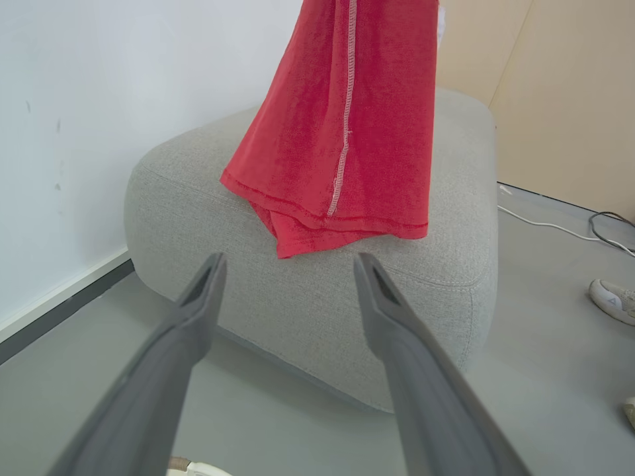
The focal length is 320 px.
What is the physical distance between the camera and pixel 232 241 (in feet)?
1.38

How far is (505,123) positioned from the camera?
138.1 centimetres

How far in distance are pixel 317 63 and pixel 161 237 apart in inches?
12.55

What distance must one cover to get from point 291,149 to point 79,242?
0.47 metres

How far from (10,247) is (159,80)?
1.316 feet

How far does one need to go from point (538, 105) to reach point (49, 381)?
1.71 meters

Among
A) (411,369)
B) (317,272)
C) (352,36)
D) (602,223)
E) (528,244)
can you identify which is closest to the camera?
(411,369)

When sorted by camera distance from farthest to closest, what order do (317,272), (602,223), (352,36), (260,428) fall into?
(602,223) → (260,428) → (317,272) → (352,36)

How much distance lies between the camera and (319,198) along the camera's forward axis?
362 millimetres

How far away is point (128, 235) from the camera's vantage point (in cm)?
49.2

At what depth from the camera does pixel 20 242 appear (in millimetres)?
460

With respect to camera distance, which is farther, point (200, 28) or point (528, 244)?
point (528, 244)

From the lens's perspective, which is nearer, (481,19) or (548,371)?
(548,371)

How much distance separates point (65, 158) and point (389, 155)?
50.7 cm

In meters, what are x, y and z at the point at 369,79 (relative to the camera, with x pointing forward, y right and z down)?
(0.328, 0.051, -0.157)

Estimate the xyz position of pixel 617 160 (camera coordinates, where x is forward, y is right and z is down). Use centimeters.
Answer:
(127.4, 113.4, -29.1)

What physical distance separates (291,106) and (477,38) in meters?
1.31

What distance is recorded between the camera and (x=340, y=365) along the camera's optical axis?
44.1 cm

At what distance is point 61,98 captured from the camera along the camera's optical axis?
453mm

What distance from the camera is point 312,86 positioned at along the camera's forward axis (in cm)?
33.4

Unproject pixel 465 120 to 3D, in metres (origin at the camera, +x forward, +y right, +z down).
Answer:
(0.825, 0.363, -0.287)

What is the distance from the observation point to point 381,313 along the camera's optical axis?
11.3 cm

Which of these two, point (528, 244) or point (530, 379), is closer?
point (530, 379)
